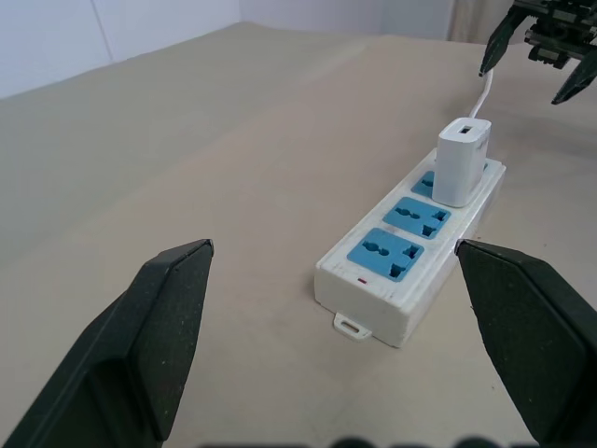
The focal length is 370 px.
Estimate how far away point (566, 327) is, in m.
0.062
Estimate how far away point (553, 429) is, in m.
0.065
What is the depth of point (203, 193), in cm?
31.0
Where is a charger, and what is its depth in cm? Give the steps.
Position in the image: (465, 137)
Edge pixels: (453, 207), (467, 117)
Span in the image = sqrt((467 - 453)^2 + (207 - 117)^2) = 91 px
True span: about 5.6 cm
Distance = focal length * true span / span in the image = 370 * 5.6 / 91 = 22.8 cm
